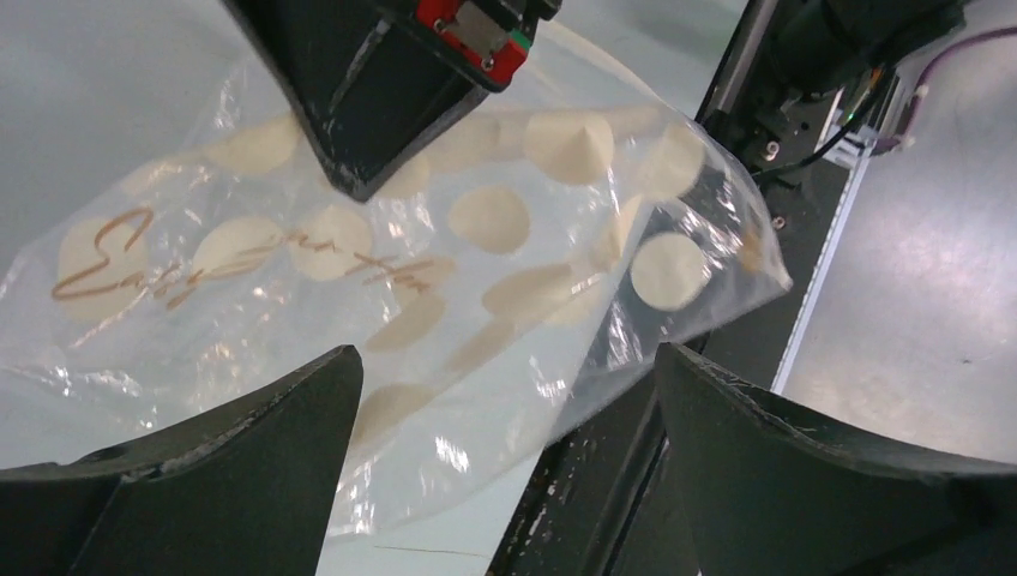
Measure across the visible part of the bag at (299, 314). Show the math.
True span: about 44.8 cm
Edges: (93, 449), (647, 89)
Span in pixels = sqrt((647 - 93)^2 + (449 - 89)^2) = 661 px
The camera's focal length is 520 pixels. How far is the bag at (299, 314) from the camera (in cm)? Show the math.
Depth = focal length * true span / span in pixels = 520 * 44.8 / 661 = 35.2 cm
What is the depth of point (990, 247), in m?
0.418
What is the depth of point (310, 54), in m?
0.123
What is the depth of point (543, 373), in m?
0.359
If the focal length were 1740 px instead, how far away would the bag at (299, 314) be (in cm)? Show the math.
Depth = focal length * true span / span in pixels = 1740 * 44.8 / 661 = 117.9 cm
